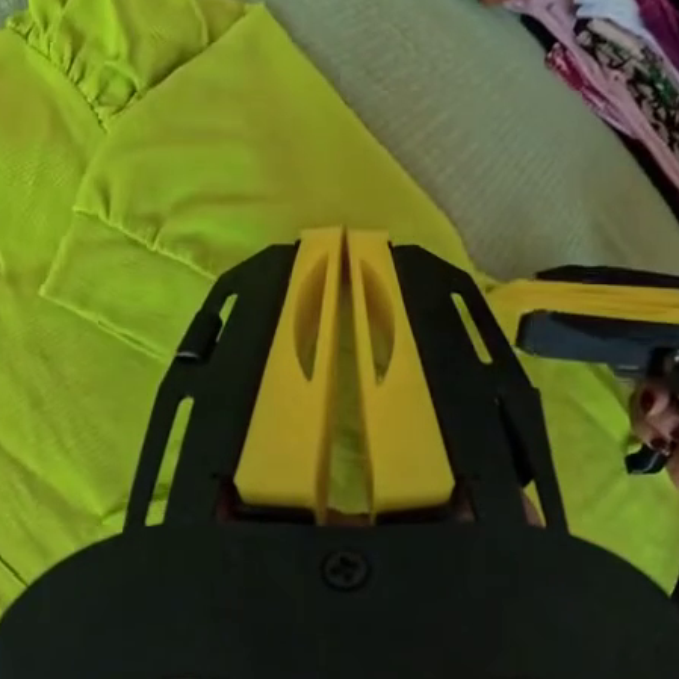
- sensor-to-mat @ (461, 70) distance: 27.9 centimeters.
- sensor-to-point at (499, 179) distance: 27.1 centimeters.
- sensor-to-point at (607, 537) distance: 24.6 centimeters.
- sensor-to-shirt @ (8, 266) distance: 13.2 centimeters.
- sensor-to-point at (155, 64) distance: 14.5 centimeters.
